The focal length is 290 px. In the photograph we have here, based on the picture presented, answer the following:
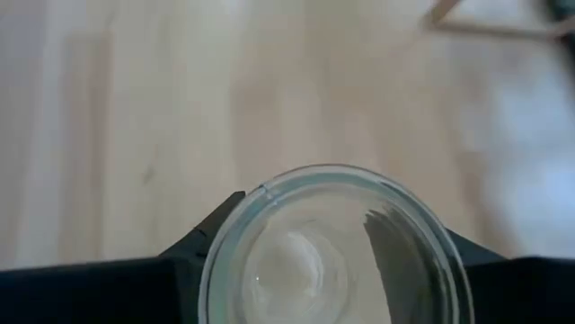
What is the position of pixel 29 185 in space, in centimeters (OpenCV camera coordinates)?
(-17.7, 1.6, 19.8)

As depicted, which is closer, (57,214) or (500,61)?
(57,214)

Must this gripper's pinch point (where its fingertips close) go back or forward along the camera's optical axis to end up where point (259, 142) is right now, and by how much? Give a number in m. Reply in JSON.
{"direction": "forward", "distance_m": 0.146}

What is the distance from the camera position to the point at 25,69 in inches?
8.72

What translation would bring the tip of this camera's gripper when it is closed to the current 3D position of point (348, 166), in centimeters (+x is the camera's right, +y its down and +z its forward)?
(4.7, -1.5, 16.3)

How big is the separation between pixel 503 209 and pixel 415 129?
0.127 metres

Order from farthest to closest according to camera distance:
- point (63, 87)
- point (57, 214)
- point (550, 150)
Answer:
point (550, 150), point (63, 87), point (57, 214)

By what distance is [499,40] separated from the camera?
0.398 m

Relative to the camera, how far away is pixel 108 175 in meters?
0.214

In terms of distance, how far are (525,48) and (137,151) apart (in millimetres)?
513

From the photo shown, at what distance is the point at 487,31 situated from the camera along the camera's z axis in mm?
396

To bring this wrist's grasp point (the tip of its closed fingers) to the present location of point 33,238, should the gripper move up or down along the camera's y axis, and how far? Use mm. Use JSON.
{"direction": "down", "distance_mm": 32}

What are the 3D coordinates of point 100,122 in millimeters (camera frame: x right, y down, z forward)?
(-144, -30, 224)

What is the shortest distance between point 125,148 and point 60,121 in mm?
50

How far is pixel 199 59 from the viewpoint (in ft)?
0.867

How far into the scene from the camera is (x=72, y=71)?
0.230 metres

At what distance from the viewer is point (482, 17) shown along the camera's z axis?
15.89 inches

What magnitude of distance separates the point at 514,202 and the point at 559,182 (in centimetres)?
8.3

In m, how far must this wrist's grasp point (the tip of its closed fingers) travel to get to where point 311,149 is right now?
0.161

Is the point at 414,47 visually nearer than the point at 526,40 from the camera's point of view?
Yes

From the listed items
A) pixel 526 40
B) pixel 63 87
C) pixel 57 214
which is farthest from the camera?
pixel 526 40

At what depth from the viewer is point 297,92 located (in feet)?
0.927

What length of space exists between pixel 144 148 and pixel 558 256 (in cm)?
42.2

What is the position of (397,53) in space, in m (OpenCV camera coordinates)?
(0.129, -0.125, 0.336)

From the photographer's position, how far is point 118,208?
0.209 meters

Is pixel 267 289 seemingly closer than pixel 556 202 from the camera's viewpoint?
Yes

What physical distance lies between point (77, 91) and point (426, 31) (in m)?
0.381
